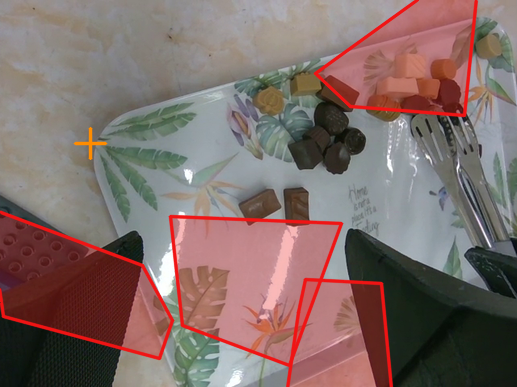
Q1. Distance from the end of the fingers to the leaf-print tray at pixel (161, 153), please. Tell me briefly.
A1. About 183 mm.

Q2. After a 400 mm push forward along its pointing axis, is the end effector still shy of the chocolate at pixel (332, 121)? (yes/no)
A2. no

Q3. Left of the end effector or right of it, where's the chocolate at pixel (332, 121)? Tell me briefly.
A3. Right, judging by the image.

